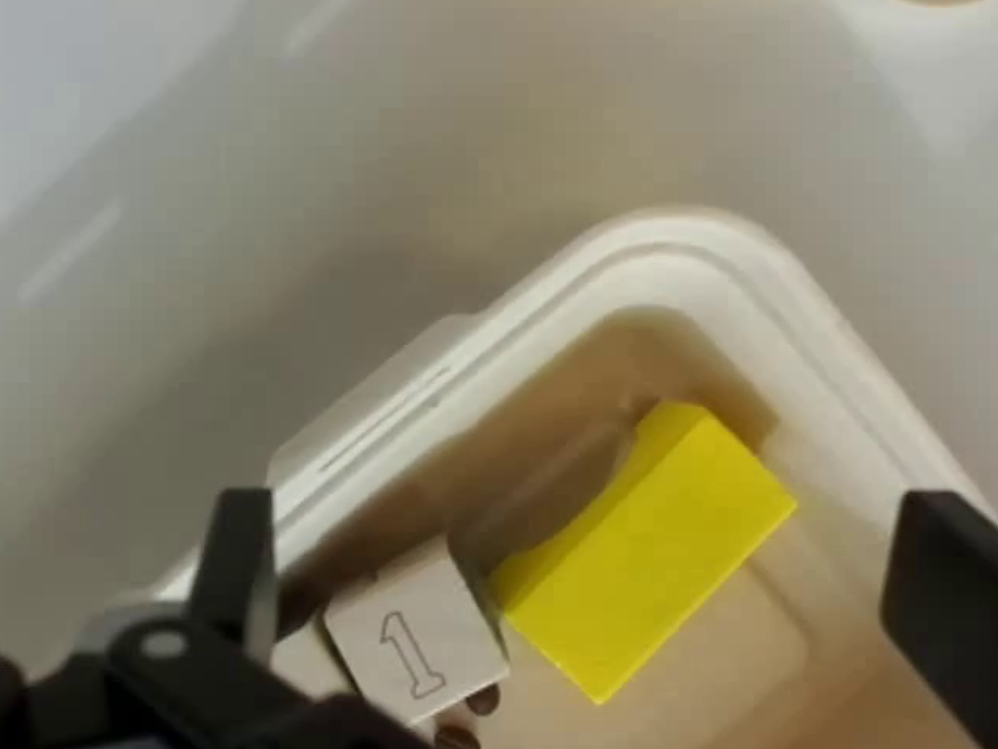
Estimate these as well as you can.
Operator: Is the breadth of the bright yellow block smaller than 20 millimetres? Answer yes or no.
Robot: no
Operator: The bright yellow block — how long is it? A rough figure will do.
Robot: around 59 millimetres
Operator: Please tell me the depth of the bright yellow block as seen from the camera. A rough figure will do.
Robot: around 237 millimetres
